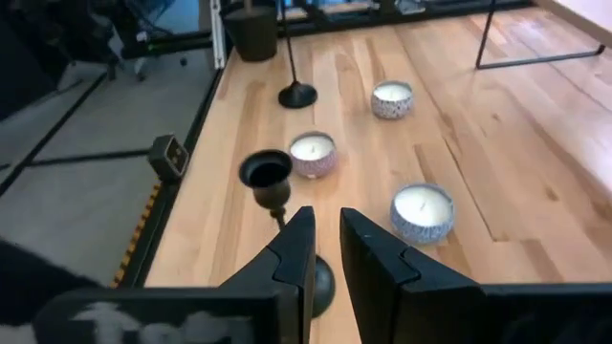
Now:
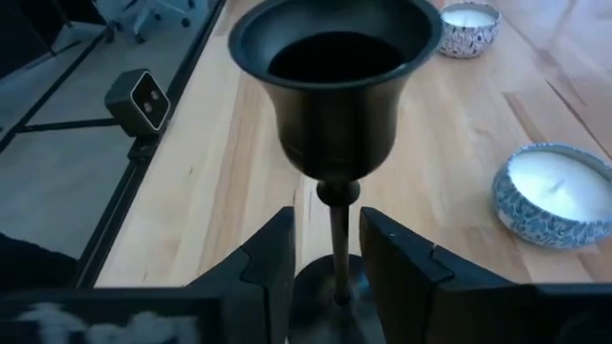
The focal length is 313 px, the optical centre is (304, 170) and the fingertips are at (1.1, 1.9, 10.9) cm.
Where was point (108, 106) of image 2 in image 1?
[150, 161]
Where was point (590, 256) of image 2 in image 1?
[443, 247]
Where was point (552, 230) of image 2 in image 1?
[414, 232]
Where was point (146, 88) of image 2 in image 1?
[173, 147]
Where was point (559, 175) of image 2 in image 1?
[424, 200]
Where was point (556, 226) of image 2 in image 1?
[415, 230]
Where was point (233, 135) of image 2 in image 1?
[233, 177]
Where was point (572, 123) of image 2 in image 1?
[451, 166]
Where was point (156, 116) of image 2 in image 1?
[180, 165]
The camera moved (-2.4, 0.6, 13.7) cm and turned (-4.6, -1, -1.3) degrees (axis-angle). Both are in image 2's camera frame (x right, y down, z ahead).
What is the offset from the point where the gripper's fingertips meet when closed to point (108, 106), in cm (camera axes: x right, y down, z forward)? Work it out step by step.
Match in image 1: (150, 161)
Lens distortion: small
Corrected for the turn = (150, 161) rotated by (4.6, 1, 1.3) degrees = (156, 132)
Disparity in x = 156 − 108 = 48 px
Pixels from centre = 156 − 304 = -148 px
Depth = (focal length × move right − pixels from centre × move ahead) / disparity = (313 × (-2.4) − (-148) × 13.7) / 48 = (-751.2 − (-2027.6)) / 48 = 1276.4 / 48 = 26.6 cm
Right of the camera ≈ -16.8 cm
Down from the camera ≈ -5.5 cm
From the fingertips = (right, down, depth) − fingertips = (-16.8, -5.5, 26.6) − (1.1, 1.9, 10.9) = (-17.9, -7.4, 15.7) cm
Between the fingers? no
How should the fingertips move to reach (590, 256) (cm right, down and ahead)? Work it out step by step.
Match in image 1: (443, 247)
Lens distortion: small
Corrected for the turn = (443, 247) rotated by (4.6, 1, 1.3) degrees = (446, 224)
Disparity in x = 446 − 590 = -144 px
Pixels from centre = 446 − 304 = 142 px
Depth = (focal length × move right − pixels from centre × move ahead) / disparity = (313 × (-2.4) − 142 × 13.7) / (-144) = (-751.2 − 1945.4) / (-144) = -2696.6 / (-144) = 18.7 cm
Right of the camera ≈ 17.3 cm
Down from the camera ≈ 5.2 cm
From the fingertips = (right, down, depth) − fingertips = (17.3, 5.2, 18.7) − (1.1, 1.9, 10.9) = (16.2, 3.3, 7.8) cm
Between the fingers? no
